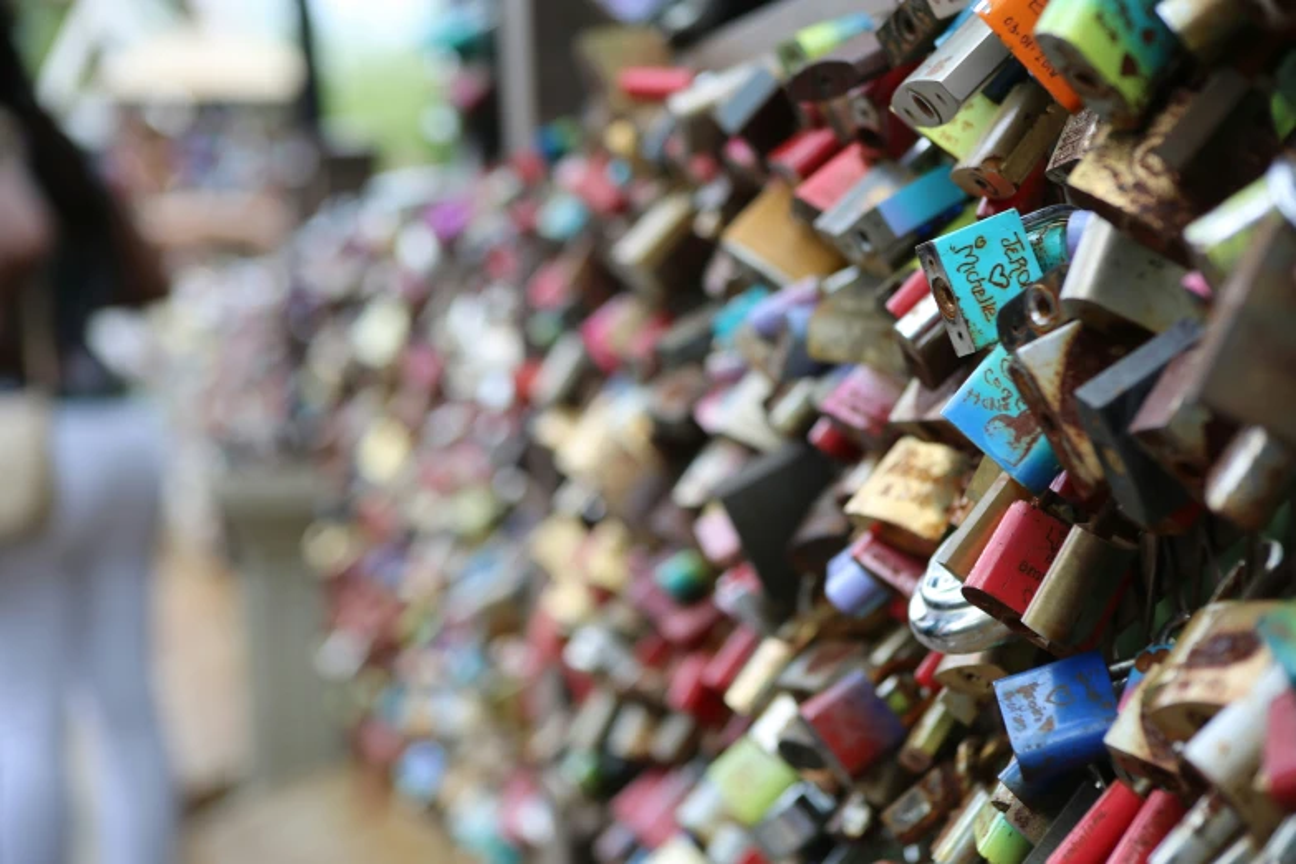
From this vantage point, how far off is the red padlock near (1015,561)? Report lengths in centimetres. 50.3
Please identify which of the love lock near (950,614) and the gold padlock near (1209,667) is nearest the camera. gold padlock
I'd like the distance from the camera to the padlock near (1118,417). Report lengths in centimetres. 44.5
Tell me how far it is between the gold padlock near (1209,667) and the blue padlock near (1002,424). Report lengths in centimetres. 9.3
What's the depth of the brass padlock near (1058,391) in this frame? Report lengths in centimetres. 46.5
